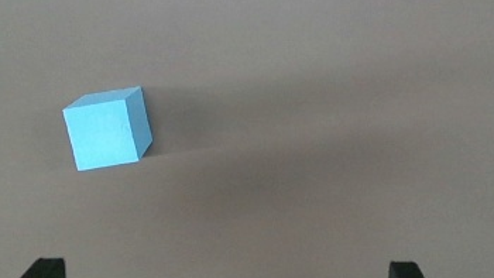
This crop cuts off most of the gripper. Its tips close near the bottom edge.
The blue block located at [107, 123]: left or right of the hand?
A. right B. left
B. left
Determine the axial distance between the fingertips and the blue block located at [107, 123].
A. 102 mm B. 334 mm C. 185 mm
B. 334 mm
